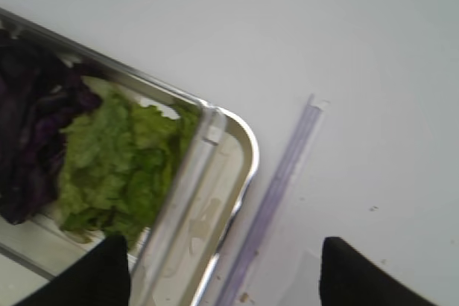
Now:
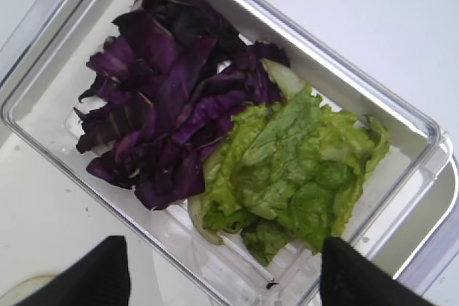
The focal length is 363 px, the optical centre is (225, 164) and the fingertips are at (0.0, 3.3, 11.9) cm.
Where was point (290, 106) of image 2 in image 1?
[102, 111]
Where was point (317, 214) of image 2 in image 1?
[146, 196]
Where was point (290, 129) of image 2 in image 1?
[106, 130]
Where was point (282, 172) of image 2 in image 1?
[110, 167]
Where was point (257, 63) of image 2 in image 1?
[79, 81]
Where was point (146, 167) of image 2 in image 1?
[3, 189]
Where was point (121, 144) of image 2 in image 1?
out of view
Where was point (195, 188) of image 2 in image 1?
[44, 197]
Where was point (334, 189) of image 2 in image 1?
[152, 171]
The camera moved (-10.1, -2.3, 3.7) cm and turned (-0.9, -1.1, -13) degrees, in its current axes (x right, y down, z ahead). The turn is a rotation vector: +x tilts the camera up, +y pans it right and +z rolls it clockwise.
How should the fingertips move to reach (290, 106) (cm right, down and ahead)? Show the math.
Match in image 1: (102, 111)
Lens distortion: small
With the camera's turn undone = (102, 111) rotated by (0.9, 1.1, 13) degrees = (125, 80)
Disparity in x = 125 - 290 = -165 px
Pixels from centre = 125 - 225 = -100 px
Depth = (focal length * move right - pixels from centre * move ahead) / disparity = (363 * (-10.1) - (-100) * 3.7) / (-165) = (-3666.3 - (-370)) / (-165) = -3296.3 / (-165) = 20.0 cm
Right of the camera = (x - centre x) * depth / focal length = (290 - 225) * 20.0 / 363 = 3.6 cm
Down from the camera = (y - centre y) * depth / focal length = (106 - 164) * 20.0 / 363 = -3.2 cm
Offset = (right, down, depth) - fingertips = (3.6, -3.2, 20.0) - (0.0, 3.3, 11.9) = (3.6, -6.5, 8.1) cm
Would closing now pinch that exact spot? no
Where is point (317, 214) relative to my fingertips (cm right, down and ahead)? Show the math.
Match in image 1: (146, 196)
Lens distortion: small
With the camera's turn undone = (146, 196) rotated by (0.9, 1.1, 13) degrees = (149, 172)
Disparity in x = 149 - 317 = -168 px
Pixels from centre = 149 - 225 = -76 px
Depth = (focal length * move right - pixels from centre * move ahead) / disparity = (363 * (-10.1) - (-76) * 3.7) / (-168) = (-3666.3 - (-281.2)) / (-168) = -3385.1 / (-168) = 20.1 cm
Right of the camera = (x - centre x) * depth / focal length = (317 - 225) * 20.1 / 363 = 5.1 cm
Down from the camera = (y - centre y) * depth / focal length = (214 - 164) * 20.1 / 363 = 2.8 cm
Offset = (right, down, depth) - fingertips = (5.1, 2.8, 20.1) - (0.0, 3.3, 11.9) = (5.1, -0.5, 8.2) cm
Would closing now pinch that exact spot? no
